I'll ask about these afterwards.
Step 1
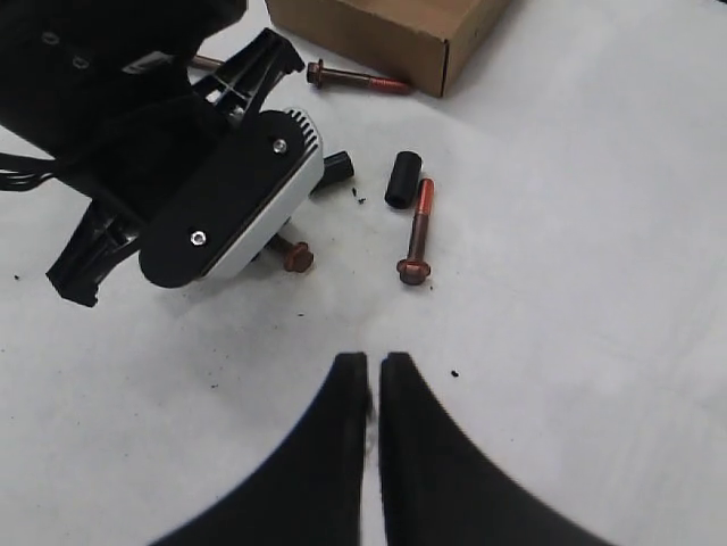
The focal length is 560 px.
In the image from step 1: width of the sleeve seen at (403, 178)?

1.9 centimetres

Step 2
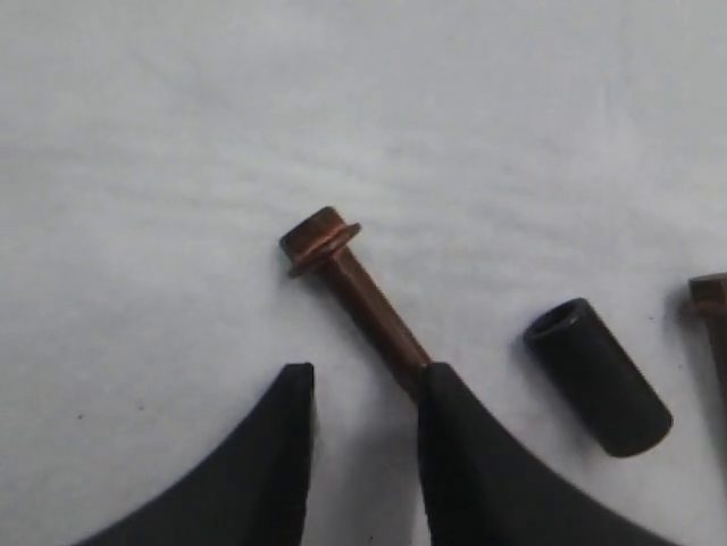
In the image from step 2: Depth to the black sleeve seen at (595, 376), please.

12.4 centimetres

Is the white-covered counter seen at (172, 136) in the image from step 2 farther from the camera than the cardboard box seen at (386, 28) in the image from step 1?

nope

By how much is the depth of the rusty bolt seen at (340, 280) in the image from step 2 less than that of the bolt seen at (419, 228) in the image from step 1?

22.2 centimetres

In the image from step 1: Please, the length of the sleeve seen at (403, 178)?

3.9 centimetres

